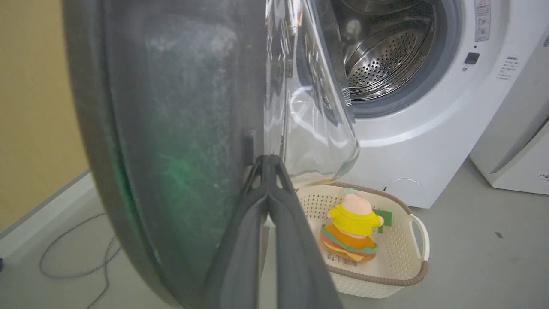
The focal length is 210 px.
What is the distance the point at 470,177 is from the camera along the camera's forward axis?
817mm

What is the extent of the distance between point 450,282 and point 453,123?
40.6 centimetres

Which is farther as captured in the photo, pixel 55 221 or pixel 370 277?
pixel 55 221

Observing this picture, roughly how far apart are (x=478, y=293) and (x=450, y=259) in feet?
0.307

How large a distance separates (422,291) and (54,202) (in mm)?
1133

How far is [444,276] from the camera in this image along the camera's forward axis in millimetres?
525

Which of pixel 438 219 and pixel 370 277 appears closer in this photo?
pixel 370 277

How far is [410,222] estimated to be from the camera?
0.488m

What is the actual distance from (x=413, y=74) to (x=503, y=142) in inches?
22.81

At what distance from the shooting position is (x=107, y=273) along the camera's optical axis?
0.534m

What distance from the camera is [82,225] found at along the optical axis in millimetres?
650

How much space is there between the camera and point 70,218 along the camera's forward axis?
671mm

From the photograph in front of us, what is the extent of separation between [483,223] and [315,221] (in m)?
0.561

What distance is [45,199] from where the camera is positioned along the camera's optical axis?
656 mm

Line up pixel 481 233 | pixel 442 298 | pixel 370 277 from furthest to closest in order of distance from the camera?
pixel 481 233 → pixel 442 298 → pixel 370 277

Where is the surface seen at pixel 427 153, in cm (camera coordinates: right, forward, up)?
(41.2, 54.7, -1.3)

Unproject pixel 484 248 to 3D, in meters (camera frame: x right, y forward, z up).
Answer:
(0.624, 0.580, -0.295)

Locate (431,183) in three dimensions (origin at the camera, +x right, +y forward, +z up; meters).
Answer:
(0.465, 0.600, -0.102)

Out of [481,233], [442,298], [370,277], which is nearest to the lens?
[370,277]

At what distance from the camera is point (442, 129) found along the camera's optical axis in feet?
1.640

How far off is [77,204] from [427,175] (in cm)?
114.7

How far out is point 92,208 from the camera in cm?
70.8

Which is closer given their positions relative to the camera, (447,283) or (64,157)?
(447,283)
